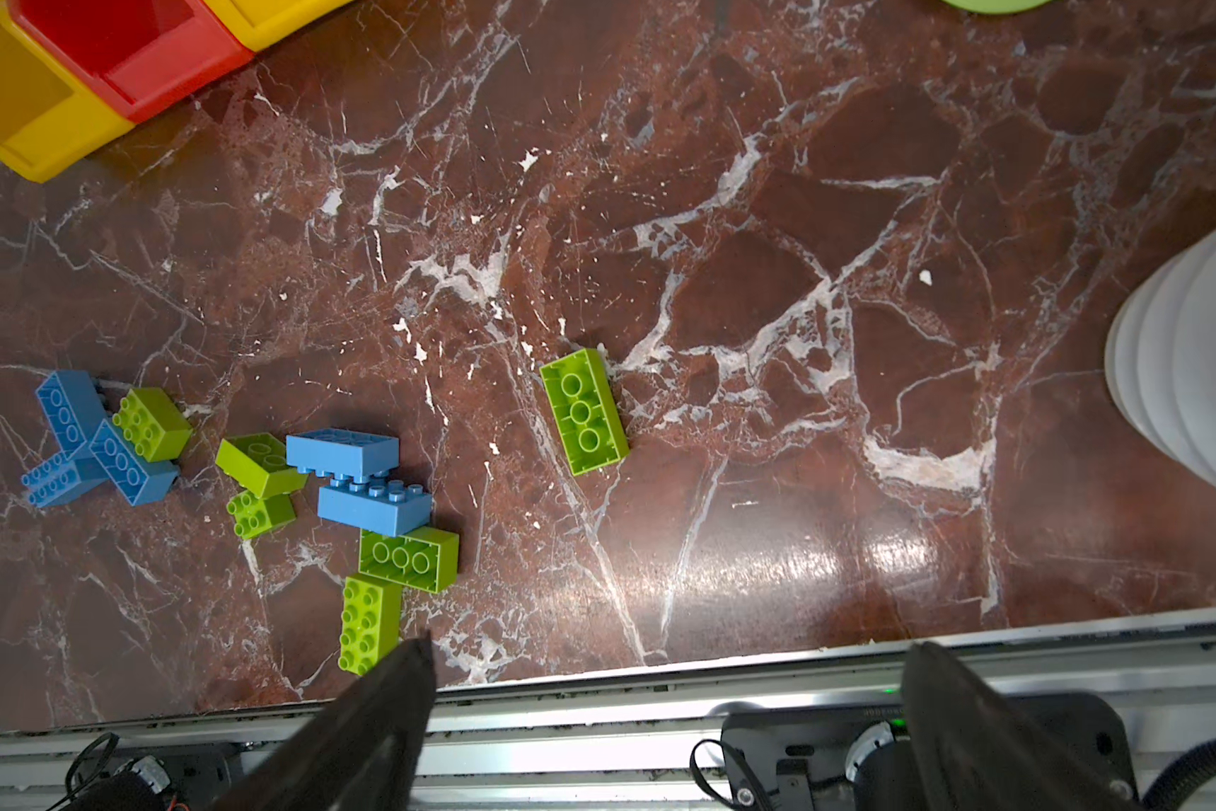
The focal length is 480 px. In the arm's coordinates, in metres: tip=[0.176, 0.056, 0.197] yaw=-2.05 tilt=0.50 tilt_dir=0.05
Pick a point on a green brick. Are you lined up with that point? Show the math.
Green brick: pixel (573, 378)
Going straight down, the gripper lands at: (744, 466)
Gap right in the picture: about -0.100 m
Gap up in the picture: about 0.048 m
Picture right, in the arm's axes = (cos(yaw), sin(yaw)) = (cos(-2.05), sin(-2.05)) = (-0.461, -0.887)
Picture up, in the arm's axes = (-sin(yaw), cos(yaw)) = (0.887, -0.461)
Move = gap right * picture right + gap up * picture up = -0.100 * (-0.461, -0.887) + 0.048 * (0.887, -0.461) = (0.089, 0.067) m
New position = tip + move = (0.176, 0.056) + (0.089, 0.067) = (0.265, 0.123) m
Distance to move = sqrt(0.089^2 + 0.067^2) = 0.111 m
Lined up (within 0.02 m)? 0.111 >= 0.02, so no
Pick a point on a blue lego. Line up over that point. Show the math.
Blue lego: pixel (389, 508)
Going straight down, the gripper lands at: (744, 466)
Gap right in the picture: about -0.223 m
Gap up in the picture: about -0.029 m
Picture right, in the arm's axes = (cos(yaw), sin(yaw)) = (cos(-2.05), sin(-2.05)) = (-0.461, -0.887)
Picture up, in the arm's axes = (-sin(yaw), cos(yaw)) = (0.887, -0.461)
Move = gap right * picture right + gap up * picture up = -0.223 * (-0.461, -0.887) + (-0.029) * (0.887, -0.461) = (0.077, 0.211) m
New position = tip + move = (0.176, 0.056) + (0.077, 0.211) = (0.253, 0.267) m
Distance to move = sqrt(0.077^2 + 0.211^2) = 0.225 m
Lined up to begin with (within 0.02 m)? 0.225 >= 0.02, so no
